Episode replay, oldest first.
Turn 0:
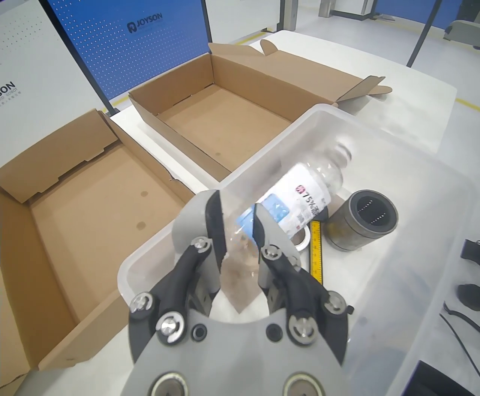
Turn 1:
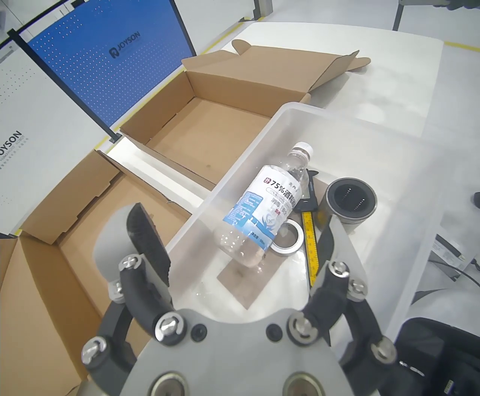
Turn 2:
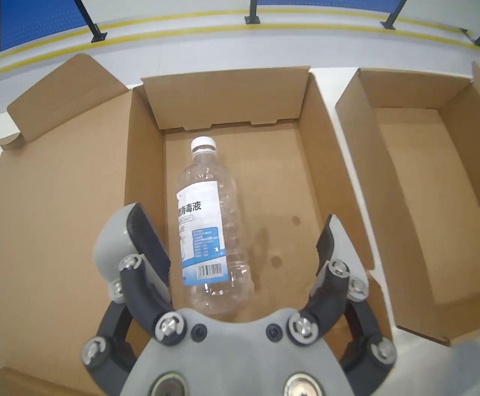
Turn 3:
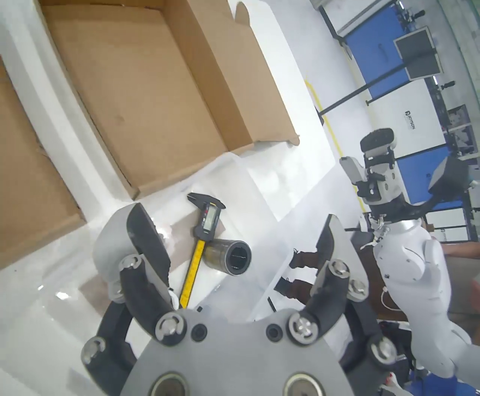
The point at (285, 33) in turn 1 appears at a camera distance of 53cm.
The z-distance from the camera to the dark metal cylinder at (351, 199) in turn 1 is 20cm.
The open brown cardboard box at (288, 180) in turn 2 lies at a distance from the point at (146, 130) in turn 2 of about 19cm.
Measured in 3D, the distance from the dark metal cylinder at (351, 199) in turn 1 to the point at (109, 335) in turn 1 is 24cm.
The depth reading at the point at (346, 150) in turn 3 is 258cm.
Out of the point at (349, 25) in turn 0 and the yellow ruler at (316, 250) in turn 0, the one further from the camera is the point at (349, 25) in turn 0.
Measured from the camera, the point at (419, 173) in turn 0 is 20cm away.
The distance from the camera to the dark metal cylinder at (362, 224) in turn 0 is 17cm.
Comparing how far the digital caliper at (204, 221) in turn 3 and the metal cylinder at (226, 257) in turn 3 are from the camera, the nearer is the metal cylinder.
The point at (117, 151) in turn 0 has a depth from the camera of 35cm.
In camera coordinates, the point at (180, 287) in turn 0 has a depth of 8cm.
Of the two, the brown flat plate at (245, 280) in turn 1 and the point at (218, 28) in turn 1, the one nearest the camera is the brown flat plate at (245, 280) in turn 1.
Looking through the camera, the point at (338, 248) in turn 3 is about 9cm away.
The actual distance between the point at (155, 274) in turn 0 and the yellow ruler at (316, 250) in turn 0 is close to 19cm.
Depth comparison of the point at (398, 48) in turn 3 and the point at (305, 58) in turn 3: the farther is the point at (398, 48) in turn 3.
